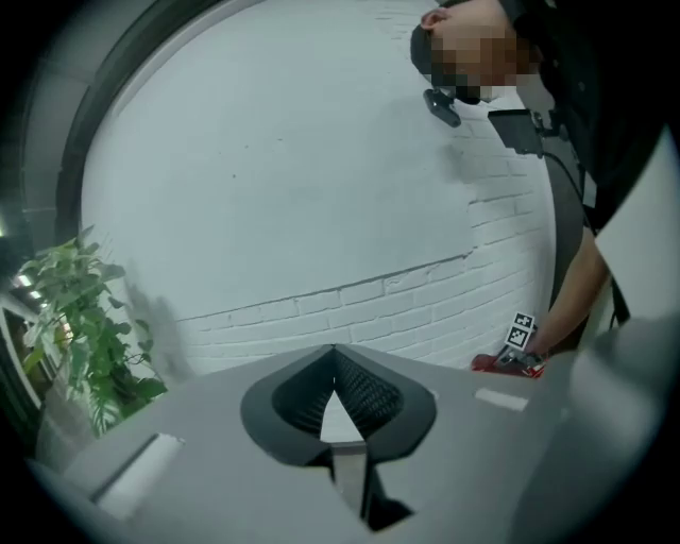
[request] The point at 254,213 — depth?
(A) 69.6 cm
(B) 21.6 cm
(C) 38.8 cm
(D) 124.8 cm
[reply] C
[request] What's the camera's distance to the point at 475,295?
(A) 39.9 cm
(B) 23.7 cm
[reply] A
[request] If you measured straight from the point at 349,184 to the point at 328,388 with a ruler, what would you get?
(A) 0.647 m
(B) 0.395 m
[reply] B
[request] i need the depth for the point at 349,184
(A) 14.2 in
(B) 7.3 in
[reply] A
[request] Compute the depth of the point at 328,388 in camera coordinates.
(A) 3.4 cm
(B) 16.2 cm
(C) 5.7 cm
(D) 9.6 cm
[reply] D
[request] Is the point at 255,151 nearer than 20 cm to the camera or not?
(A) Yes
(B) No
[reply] B
